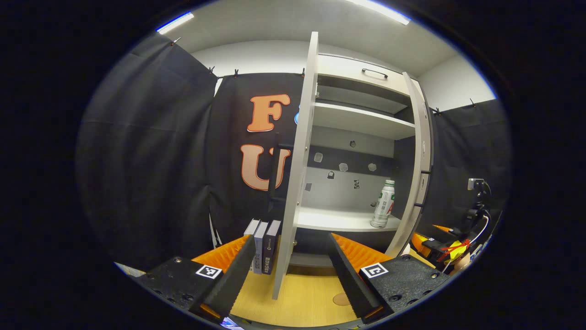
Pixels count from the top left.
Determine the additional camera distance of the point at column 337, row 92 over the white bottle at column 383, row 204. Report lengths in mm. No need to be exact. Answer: 151mm
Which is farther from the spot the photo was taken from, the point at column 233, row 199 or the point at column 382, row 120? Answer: The point at column 233, row 199
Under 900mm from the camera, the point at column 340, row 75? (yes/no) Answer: Yes
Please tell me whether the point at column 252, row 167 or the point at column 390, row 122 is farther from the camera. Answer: The point at column 252, row 167
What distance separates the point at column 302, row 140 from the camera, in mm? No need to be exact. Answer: 192mm
